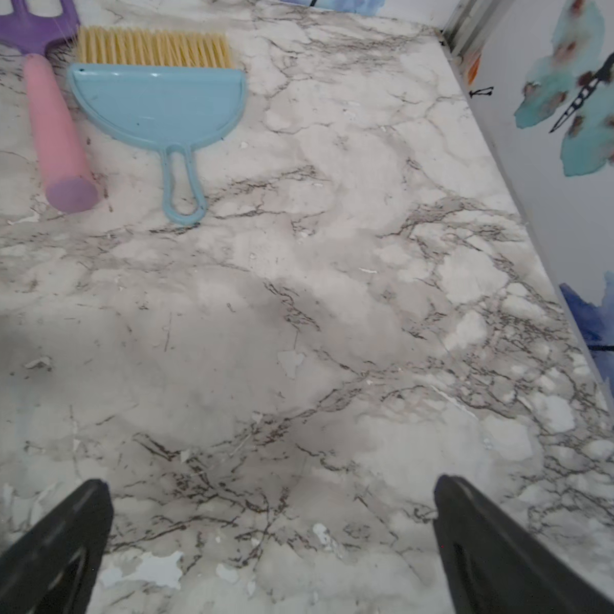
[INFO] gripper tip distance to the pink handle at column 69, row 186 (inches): 7.0
